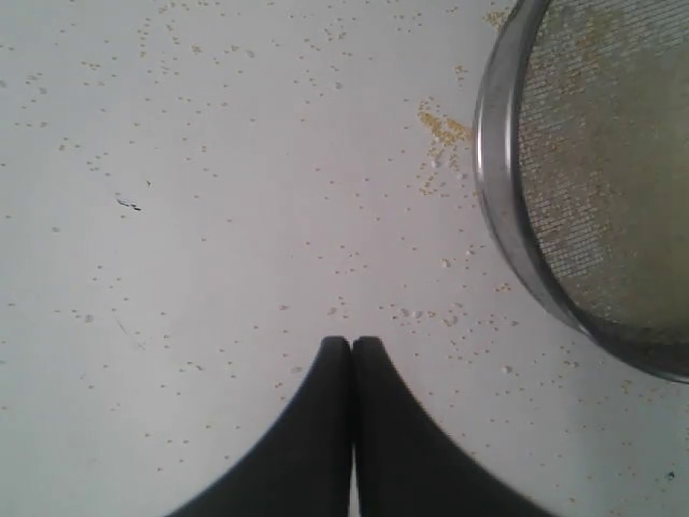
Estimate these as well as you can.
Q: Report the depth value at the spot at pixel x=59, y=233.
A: approximately 30.5 cm
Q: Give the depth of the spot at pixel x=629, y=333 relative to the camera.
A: approximately 31.3 cm
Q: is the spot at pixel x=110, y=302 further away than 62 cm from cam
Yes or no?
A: no
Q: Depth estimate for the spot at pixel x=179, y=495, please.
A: approximately 31.1 cm
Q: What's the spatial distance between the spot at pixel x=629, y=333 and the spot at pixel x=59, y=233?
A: approximately 33.4 cm
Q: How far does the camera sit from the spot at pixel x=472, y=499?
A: approximately 6.1 cm
